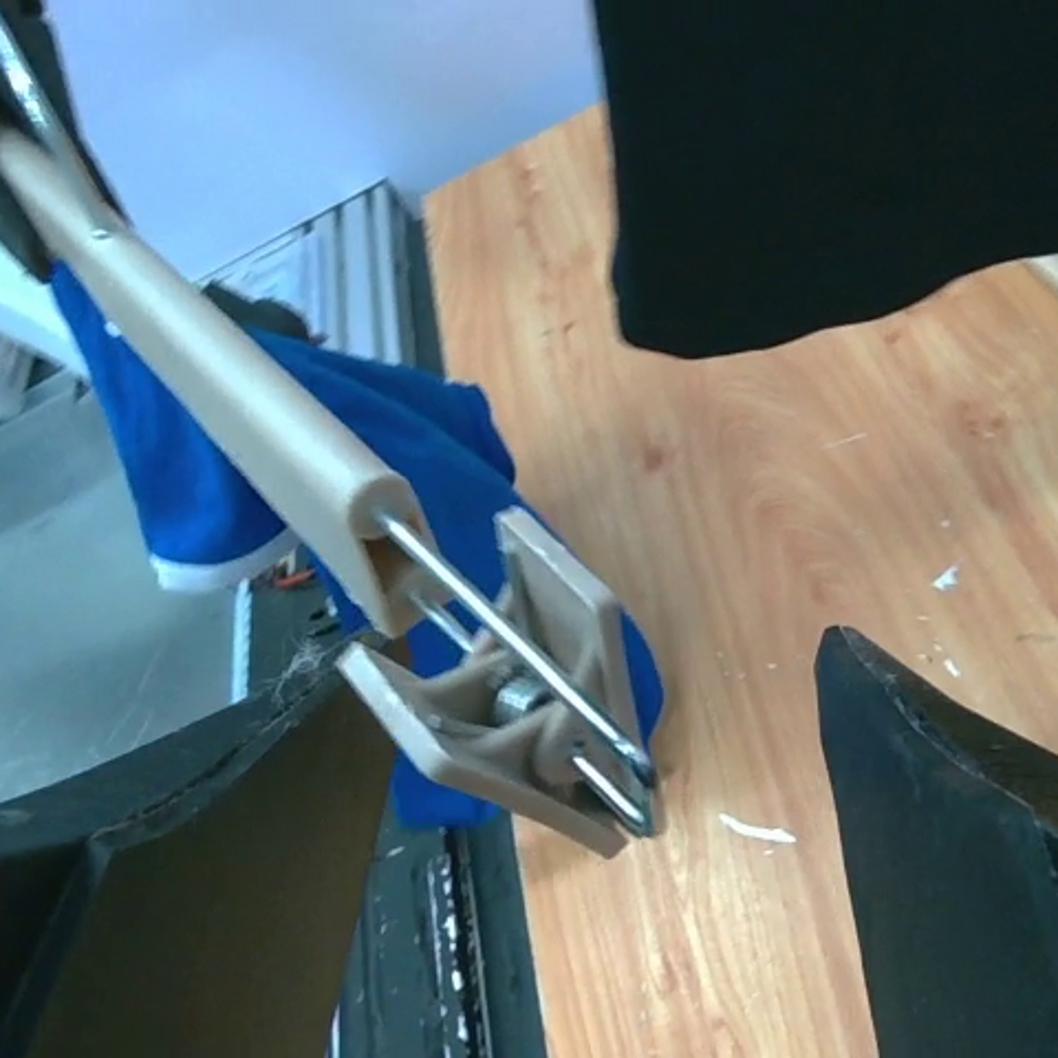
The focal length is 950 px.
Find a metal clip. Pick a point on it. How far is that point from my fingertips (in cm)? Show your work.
Where the fingertips would meet: pixel (612, 648), depth ≈ 14.9 cm
Metal clip: pixel (512, 728), depth ≈ 10.6 cm
Forward = object depth - fingertip depth = 10.6 - 14.9 = -4.3 cm
Right of the fingertips ≈ -0.9 cm
Down from the fingertips ≈ 0.3 cm
Distance = √(forward² + right² + down²) = √((-4.3)² + (-0.9)² + 0.3²) = 4.4 cm
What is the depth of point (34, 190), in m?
0.193
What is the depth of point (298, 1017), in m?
0.102
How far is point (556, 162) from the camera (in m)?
0.695
